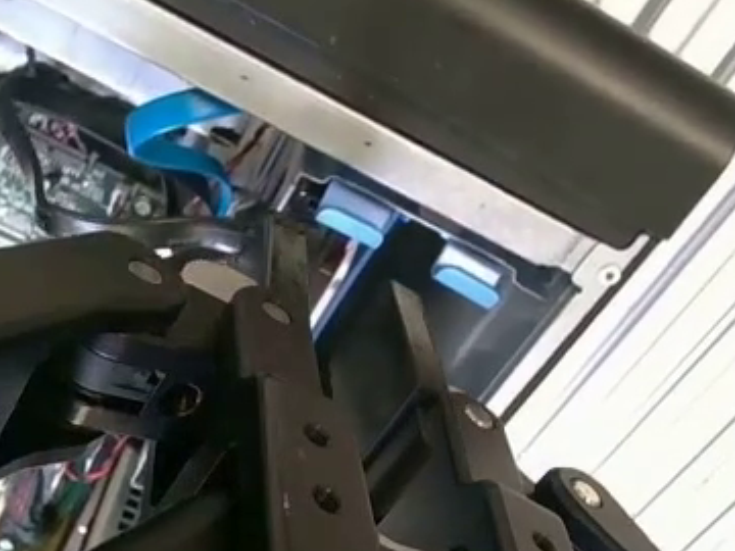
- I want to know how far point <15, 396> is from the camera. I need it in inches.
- 3.8 in
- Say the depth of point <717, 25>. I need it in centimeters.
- 32.4 cm
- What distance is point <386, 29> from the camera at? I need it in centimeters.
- 15.8 cm
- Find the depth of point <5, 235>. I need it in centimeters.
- 33.9 cm
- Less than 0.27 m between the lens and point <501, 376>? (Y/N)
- Y
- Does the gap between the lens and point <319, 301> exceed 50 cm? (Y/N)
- N
